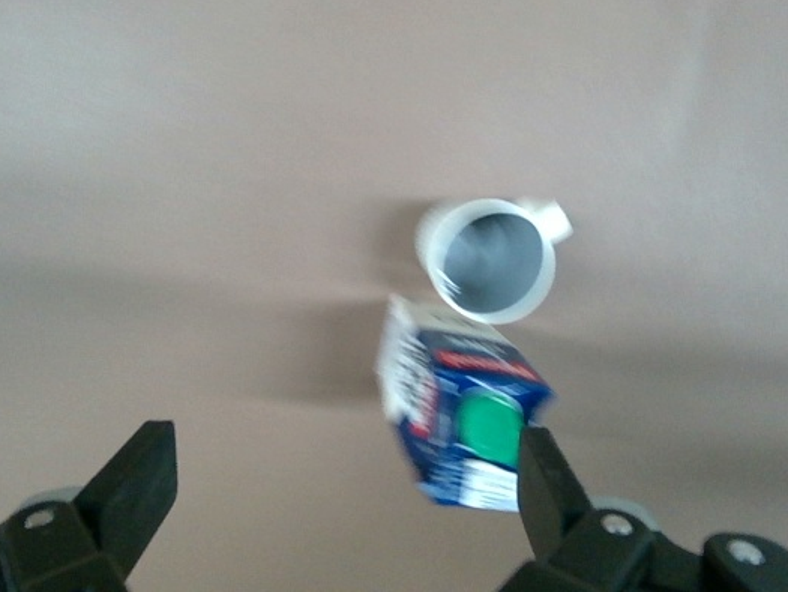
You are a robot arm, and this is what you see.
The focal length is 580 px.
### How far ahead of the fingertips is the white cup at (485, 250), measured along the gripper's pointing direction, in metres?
0.331 m

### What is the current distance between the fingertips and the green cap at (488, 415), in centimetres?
15.5 cm

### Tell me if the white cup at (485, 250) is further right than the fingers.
yes

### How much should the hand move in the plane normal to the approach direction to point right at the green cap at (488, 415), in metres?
right: 0.064 m, down: 0.042 m

